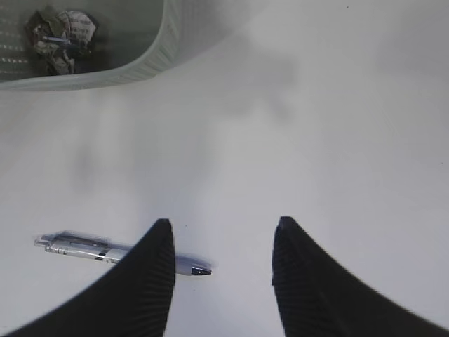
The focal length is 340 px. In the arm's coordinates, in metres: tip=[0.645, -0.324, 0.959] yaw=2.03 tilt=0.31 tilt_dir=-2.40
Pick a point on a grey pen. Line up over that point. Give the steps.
Grey pen: pixel (71, 243)
Going straight down, the gripper lands at: (236, 159)
Gap right in the image ≈ -0.137 m
Gap up in the image ≈ -0.069 m
Image right, in the arm's axes = (cos(yaw), sin(yaw)) = (cos(2.03), sin(2.03)) = (-0.443, 0.896)
Image up, in the arm's axes = (-sin(yaw), cos(yaw)) = (-0.896, -0.443)
Move = gap right · image right + gap up · image up = -0.137 · (-0.443, 0.896) + (-0.069) · (-0.896, -0.443) = (0.123, -0.092) m
Goal = tip + move = (0.645, -0.324) + (0.123, -0.092) = (0.768, -0.416) m
Length of the move = √(0.123² + (-0.092)²) = 0.154 m
Lined up before the move (within 0.02 m)? 0.154 ≥ 0.02, so no
